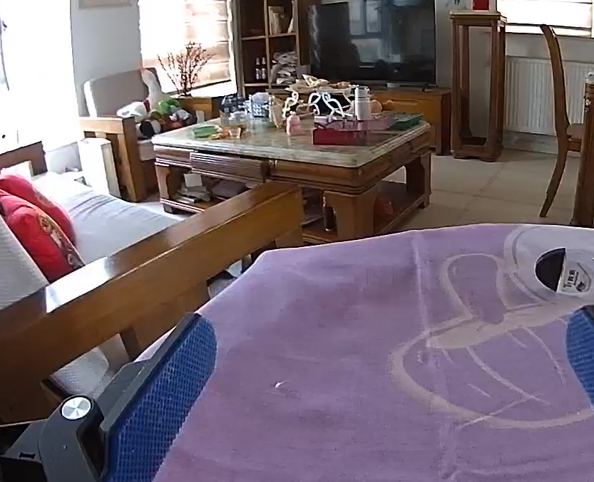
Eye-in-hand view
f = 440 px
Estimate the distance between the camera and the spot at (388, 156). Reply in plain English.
Relative to the camera, the spot at (388, 156) sits at a depth of 1.84 meters.
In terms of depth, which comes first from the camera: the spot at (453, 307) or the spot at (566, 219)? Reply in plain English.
Weighing the spot at (453, 307) against the spot at (566, 219) for camera distance, the nearer is the spot at (453, 307).
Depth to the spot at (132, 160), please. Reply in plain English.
Looking through the camera, the spot at (132, 160) is about 2.70 meters away.
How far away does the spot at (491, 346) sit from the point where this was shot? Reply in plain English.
From the lens, the spot at (491, 346) is about 0.26 meters away.
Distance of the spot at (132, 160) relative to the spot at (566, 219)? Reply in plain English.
The vector from the spot at (566, 219) to the spot at (132, 160) has a length of 2.60 meters.
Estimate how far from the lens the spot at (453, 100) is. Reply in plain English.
The camera sees the spot at (453, 100) at a depth of 3.07 meters.
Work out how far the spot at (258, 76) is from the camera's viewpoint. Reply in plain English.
The spot at (258, 76) sits 4.26 meters from the camera.
